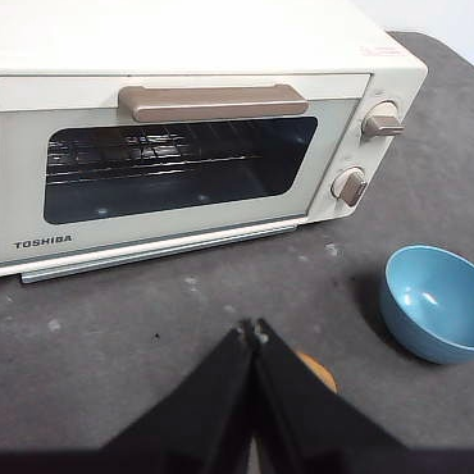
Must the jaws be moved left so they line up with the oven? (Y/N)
Y
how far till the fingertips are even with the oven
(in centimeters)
about 28.0 cm
